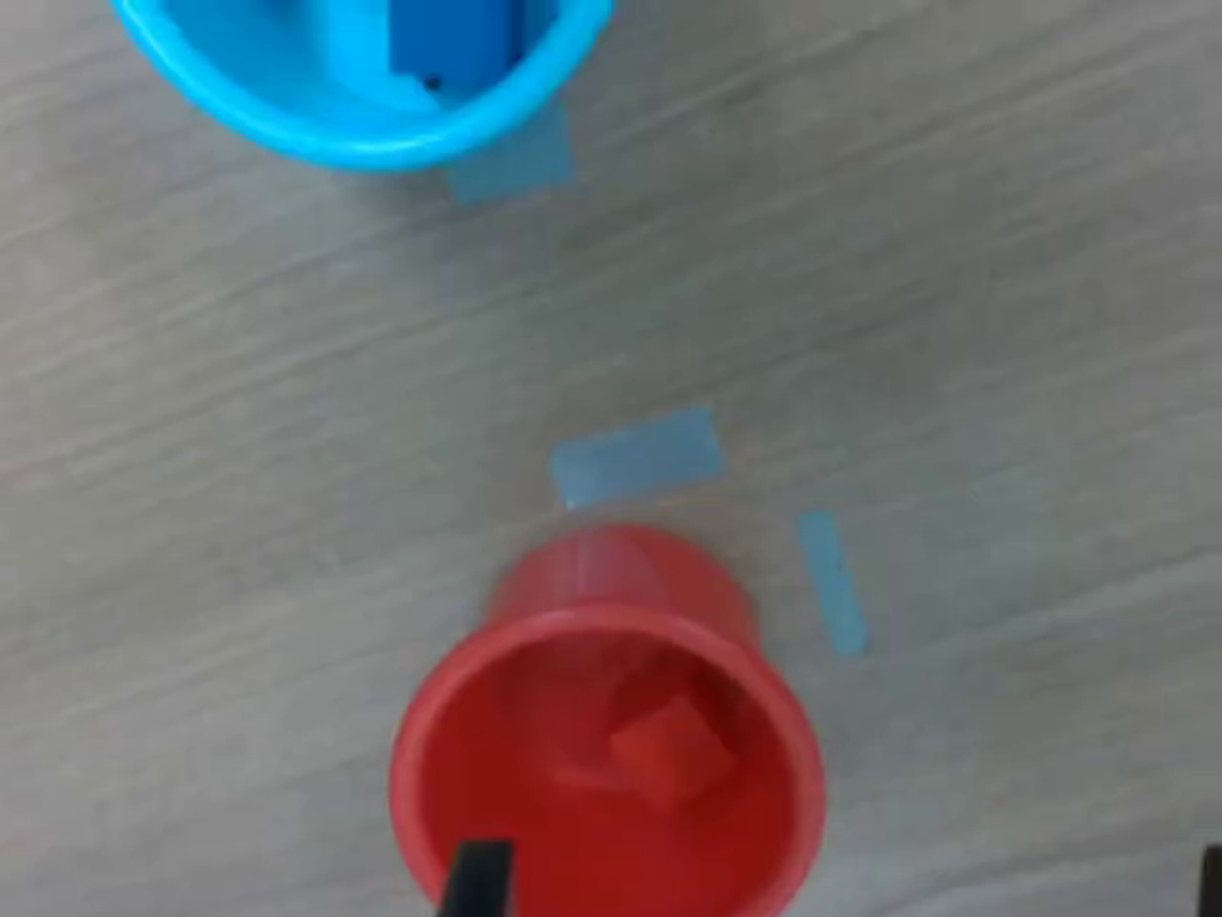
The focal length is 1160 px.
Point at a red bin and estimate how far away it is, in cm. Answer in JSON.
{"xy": [608, 767], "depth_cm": 32.9}
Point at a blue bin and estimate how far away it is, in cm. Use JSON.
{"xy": [365, 86], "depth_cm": 27.4}
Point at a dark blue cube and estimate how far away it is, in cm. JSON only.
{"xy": [455, 35], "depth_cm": 25.0}
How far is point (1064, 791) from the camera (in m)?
0.333
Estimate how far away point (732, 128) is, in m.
0.282
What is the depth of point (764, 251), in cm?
29.0
